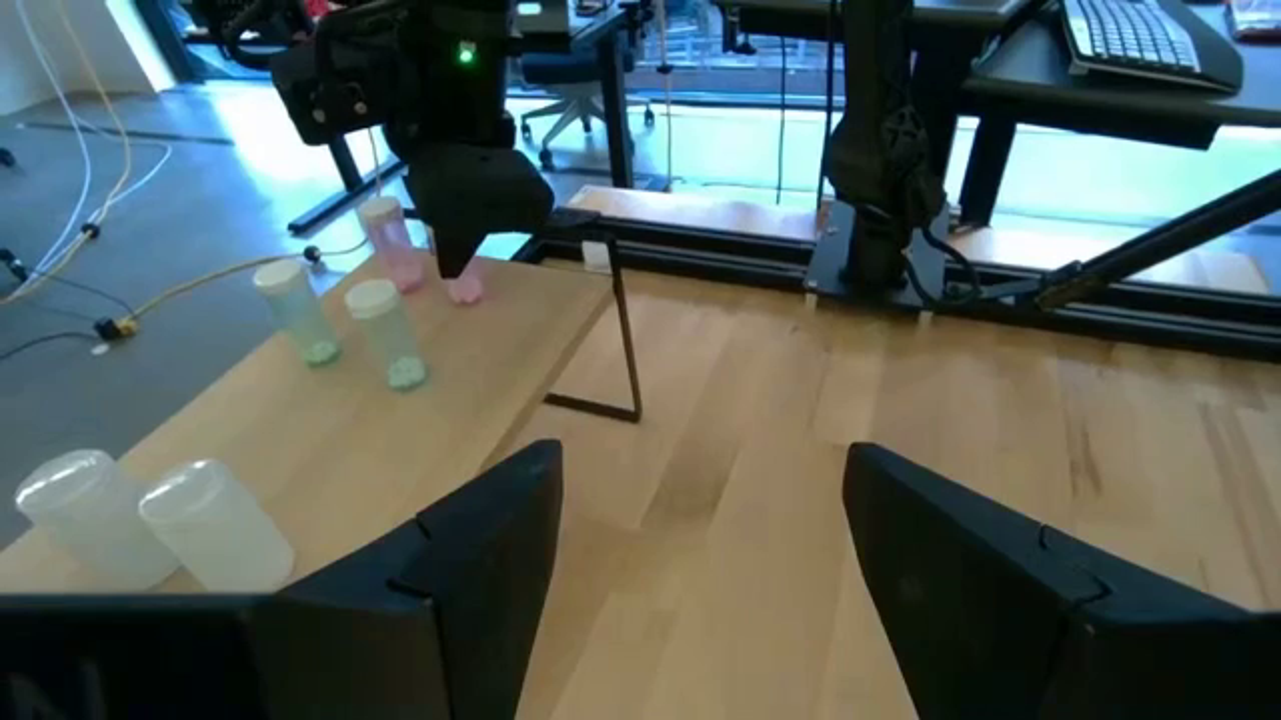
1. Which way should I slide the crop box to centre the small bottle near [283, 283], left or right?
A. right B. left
B
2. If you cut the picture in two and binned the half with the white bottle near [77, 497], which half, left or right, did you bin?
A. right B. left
B
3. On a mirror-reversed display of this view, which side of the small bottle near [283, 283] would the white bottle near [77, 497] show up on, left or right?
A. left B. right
B
